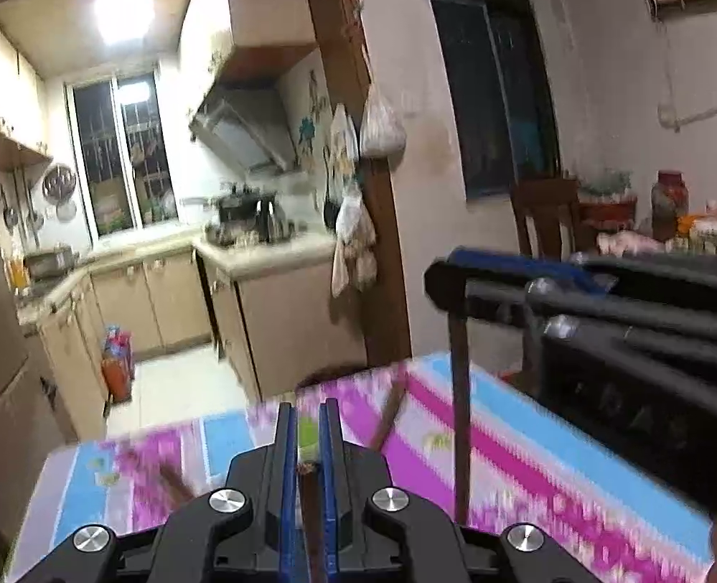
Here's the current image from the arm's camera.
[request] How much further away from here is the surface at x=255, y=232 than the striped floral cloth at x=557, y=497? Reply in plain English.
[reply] Measured from the camera, the surface at x=255, y=232 sits behind the striped floral cloth at x=557, y=497 by 1728 millimetres.
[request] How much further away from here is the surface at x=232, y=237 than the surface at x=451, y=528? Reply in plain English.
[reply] Measured from the camera, the surface at x=232, y=237 sits behind the surface at x=451, y=528 by 2129 millimetres.
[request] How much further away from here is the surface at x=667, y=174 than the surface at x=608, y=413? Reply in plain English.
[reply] Measured from the camera, the surface at x=667, y=174 sits behind the surface at x=608, y=413 by 1570 millimetres.
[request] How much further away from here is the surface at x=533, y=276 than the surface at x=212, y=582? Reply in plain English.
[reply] Measured from the camera, the surface at x=533, y=276 sits behind the surface at x=212, y=582 by 61 millimetres.
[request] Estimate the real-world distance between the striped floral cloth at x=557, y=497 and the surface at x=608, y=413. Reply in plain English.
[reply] The striped floral cloth at x=557, y=497 and the surface at x=608, y=413 are 473 millimetres apart.
